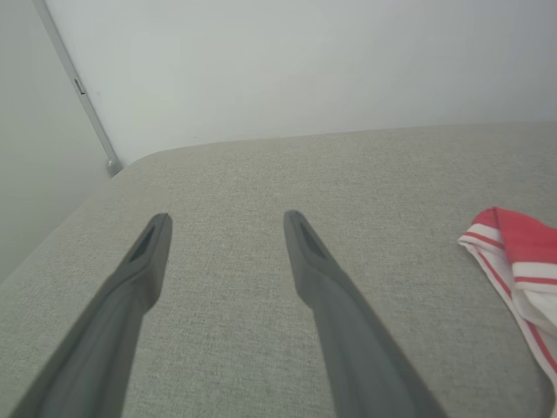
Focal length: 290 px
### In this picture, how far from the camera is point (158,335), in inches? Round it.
I'd estimate 8 inches.

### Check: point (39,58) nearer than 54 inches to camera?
Yes

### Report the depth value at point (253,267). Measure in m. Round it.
Point (253,267) sits about 0.24 metres away.

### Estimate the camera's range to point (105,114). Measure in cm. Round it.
Close to 73 centimetres.

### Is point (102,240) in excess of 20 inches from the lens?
No

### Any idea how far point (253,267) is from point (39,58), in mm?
Estimated: 729 millimetres.

